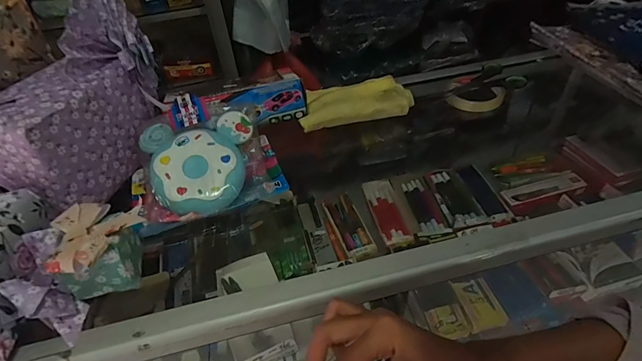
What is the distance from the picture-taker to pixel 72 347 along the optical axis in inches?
12.80

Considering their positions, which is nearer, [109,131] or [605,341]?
[605,341]

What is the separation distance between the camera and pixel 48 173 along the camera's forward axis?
1.242 ft

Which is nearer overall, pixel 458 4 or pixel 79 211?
pixel 79 211

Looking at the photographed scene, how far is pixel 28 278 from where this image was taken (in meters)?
0.35

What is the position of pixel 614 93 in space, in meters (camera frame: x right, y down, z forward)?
(0.495, -0.147, 0.610)

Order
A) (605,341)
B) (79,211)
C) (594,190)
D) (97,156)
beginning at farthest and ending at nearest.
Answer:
(594,190) > (97,156) > (79,211) > (605,341)

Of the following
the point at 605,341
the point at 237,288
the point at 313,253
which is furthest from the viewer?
the point at 313,253

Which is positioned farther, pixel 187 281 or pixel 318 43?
pixel 318 43

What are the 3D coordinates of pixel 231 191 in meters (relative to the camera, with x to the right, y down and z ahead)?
(-0.104, 0.013, 0.420)

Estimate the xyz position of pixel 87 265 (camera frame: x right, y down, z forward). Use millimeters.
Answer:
(-198, 72, 307)

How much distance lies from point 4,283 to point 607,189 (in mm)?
883

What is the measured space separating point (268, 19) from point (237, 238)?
0.66 meters

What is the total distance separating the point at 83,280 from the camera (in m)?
0.34

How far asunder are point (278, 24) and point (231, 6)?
162mm

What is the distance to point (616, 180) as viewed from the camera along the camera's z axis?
0.68 meters

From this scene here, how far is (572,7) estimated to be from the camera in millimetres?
777

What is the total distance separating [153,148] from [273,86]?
0.578ft

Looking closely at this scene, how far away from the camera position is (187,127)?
0.45 metres

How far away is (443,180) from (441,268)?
395 millimetres

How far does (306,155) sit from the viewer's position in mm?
1635

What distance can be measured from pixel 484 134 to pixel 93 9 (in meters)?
1.58

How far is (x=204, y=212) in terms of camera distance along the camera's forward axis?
0.41 meters
